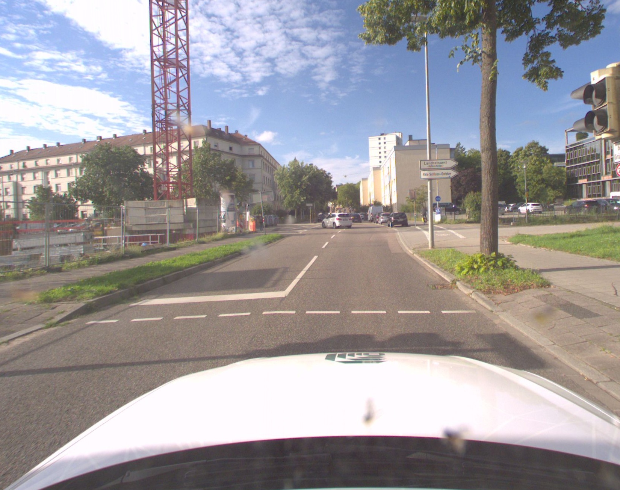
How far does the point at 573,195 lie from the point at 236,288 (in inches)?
3339

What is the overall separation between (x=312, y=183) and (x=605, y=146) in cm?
5357

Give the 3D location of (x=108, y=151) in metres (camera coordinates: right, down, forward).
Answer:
(-22.33, -10.44, 43.03)

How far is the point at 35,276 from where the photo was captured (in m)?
11.0

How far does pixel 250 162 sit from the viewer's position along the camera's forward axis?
7631cm

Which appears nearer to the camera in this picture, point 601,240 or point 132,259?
point 601,240

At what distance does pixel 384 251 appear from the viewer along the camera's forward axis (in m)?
13.8

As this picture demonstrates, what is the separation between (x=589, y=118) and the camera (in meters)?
3.41

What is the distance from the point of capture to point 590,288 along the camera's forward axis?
564cm

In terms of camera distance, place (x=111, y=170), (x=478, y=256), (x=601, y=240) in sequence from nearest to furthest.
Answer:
(x=478, y=256), (x=601, y=240), (x=111, y=170)

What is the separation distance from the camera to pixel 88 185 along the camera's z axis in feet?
142

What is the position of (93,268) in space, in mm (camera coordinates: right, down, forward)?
(-6801, 671, 12595)

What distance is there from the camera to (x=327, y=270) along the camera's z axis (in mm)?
9976

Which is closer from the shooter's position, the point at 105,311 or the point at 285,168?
the point at 105,311

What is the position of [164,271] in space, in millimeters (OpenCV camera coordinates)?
(-3956, 696, 10726)

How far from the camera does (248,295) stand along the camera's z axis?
24.5ft

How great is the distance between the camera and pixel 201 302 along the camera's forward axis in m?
7.14

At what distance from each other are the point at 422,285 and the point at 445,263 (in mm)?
2039

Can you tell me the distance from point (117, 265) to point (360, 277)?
8.68m

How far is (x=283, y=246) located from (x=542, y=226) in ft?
60.3

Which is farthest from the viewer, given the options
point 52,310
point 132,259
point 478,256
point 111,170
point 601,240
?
point 111,170

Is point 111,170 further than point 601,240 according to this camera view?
Yes

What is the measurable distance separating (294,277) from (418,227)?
24550mm
